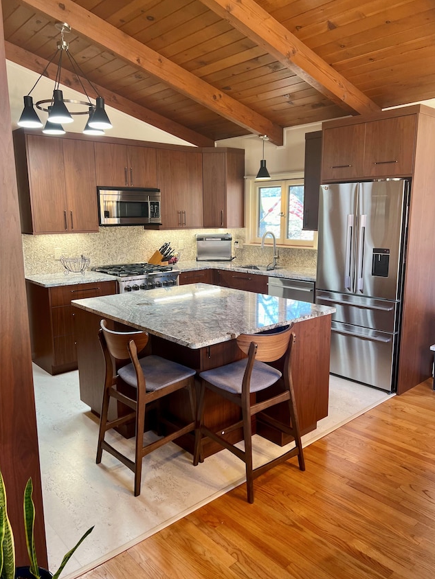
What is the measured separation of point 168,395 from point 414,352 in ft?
7.76

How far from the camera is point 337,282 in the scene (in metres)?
4.06

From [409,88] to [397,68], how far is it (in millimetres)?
350

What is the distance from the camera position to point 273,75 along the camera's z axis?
405 centimetres

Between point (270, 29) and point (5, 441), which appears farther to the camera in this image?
point (270, 29)

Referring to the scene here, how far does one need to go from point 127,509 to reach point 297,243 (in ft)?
12.5

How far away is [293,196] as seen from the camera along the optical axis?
5.36 m

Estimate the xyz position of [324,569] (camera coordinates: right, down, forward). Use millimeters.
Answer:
(480, 1251, 1926)

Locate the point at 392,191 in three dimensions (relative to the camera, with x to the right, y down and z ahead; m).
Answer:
(1.45, -0.82, 3.59)

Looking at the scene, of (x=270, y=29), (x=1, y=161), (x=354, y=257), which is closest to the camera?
(x=1, y=161)

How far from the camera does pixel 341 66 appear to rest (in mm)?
3706

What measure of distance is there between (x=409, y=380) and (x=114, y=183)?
3.68 m

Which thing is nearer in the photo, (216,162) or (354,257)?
(354,257)

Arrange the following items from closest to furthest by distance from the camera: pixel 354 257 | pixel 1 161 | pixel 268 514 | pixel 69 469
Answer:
1. pixel 1 161
2. pixel 268 514
3. pixel 69 469
4. pixel 354 257

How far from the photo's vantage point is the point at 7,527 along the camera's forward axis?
116 cm

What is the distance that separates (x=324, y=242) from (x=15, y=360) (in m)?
3.16

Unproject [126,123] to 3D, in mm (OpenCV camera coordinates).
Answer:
(-1087, -1993, 5159)

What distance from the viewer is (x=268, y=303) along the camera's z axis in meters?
3.12

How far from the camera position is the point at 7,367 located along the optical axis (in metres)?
1.58

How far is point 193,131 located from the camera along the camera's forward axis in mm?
5777

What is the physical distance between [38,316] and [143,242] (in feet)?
5.63

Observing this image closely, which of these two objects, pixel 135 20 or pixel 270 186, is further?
pixel 270 186

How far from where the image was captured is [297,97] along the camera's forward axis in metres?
4.43
